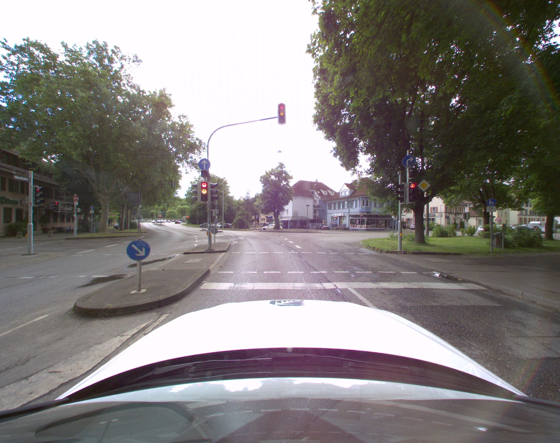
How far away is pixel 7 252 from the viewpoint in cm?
1177

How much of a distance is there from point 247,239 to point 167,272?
40.7 ft

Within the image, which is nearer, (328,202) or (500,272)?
(500,272)

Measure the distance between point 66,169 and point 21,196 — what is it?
4901mm

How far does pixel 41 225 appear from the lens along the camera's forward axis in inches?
1031

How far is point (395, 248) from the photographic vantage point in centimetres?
1125

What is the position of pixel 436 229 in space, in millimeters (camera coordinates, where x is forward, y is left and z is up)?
(25591, -18607, -1146)

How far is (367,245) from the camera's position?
13.0 m

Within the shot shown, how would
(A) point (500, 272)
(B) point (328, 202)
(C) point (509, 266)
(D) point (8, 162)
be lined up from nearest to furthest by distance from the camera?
(A) point (500, 272)
(C) point (509, 266)
(D) point (8, 162)
(B) point (328, 202)

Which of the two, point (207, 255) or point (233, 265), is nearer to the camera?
point (233, 265)

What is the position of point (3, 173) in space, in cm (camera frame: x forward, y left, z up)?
(2069, 2767, 454)

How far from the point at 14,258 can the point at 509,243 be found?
88.0 feet

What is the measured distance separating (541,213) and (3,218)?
49234 mm

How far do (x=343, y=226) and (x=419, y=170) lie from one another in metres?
34.2

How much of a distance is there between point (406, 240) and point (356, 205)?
91.2 ft

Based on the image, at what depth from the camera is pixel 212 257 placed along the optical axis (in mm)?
8904

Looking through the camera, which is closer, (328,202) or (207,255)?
(207,255)

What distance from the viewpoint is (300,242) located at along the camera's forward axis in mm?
15713

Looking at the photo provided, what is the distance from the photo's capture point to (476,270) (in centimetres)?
669

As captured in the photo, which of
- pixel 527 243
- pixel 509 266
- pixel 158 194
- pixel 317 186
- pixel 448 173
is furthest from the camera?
pixel 317 186

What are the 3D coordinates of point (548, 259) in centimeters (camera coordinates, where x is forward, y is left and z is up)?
(927, -1169, -170)

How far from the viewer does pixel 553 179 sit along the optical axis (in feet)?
55.3

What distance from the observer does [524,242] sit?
14.4m
